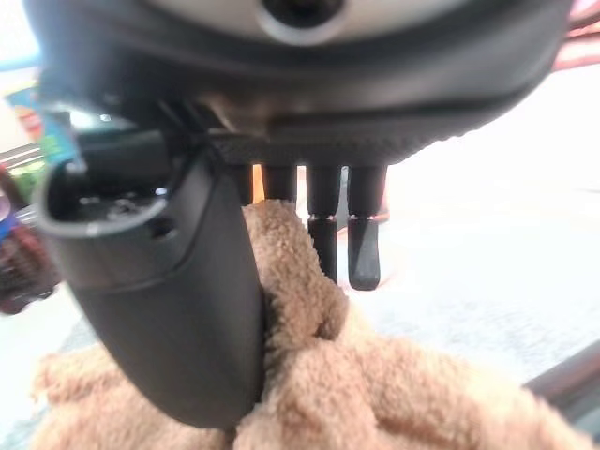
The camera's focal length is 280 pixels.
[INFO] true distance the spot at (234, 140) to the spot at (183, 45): 23 mm
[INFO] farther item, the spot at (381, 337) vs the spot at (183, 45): the spot at (381, 337)
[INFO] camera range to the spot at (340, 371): 75 mm
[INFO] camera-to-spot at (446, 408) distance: 73 mm
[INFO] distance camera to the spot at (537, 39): 45 mm
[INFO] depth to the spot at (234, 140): 62 mm
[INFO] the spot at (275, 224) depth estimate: 91 mm
